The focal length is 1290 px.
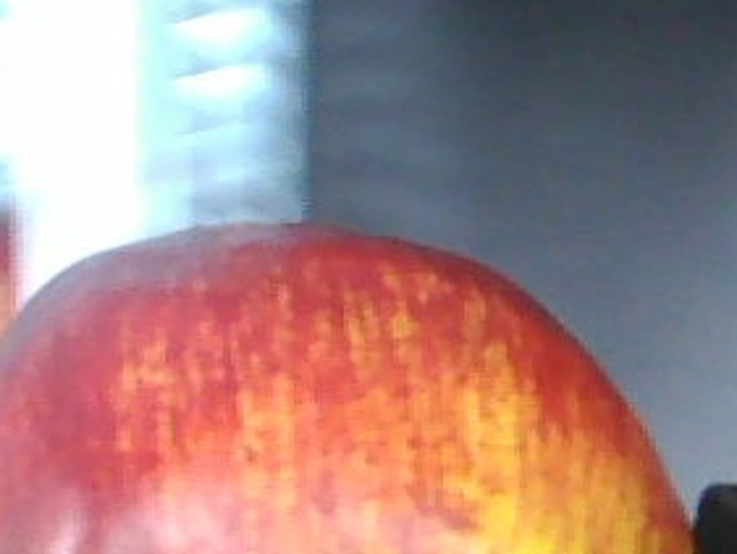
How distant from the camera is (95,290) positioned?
114mm

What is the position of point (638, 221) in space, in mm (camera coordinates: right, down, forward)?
(72, -15, 355)

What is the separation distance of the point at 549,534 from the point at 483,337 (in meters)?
0.018

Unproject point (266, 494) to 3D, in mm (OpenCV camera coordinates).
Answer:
(-7, 14, 86)

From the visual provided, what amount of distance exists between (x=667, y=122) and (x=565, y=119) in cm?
2.7

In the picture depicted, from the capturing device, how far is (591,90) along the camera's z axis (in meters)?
0.363

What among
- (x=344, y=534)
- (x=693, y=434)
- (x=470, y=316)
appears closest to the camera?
(x=344, y=534)

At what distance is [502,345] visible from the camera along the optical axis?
0.111 m

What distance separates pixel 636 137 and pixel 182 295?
26.4 centimetres

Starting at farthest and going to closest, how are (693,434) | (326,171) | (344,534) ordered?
(326,171) → (693,434) → (344,534)

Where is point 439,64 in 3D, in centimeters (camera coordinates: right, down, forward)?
(2.1, -6.1, 37.8)

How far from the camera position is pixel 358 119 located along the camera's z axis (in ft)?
1.255

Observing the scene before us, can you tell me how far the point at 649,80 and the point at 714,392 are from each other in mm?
85

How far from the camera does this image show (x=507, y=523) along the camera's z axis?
0.099 meters

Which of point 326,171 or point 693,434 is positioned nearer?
point 693,434

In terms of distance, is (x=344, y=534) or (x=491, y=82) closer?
(x=344, y=534)

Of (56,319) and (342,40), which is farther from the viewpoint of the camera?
(342,40)

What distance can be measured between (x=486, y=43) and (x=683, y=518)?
27.3cm

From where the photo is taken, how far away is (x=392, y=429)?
0.102 m

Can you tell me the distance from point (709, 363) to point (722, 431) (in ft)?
0.058

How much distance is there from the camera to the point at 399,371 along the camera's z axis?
0.348 ft

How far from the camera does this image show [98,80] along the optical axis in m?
0.248

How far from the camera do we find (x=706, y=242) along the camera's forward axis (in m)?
0.348
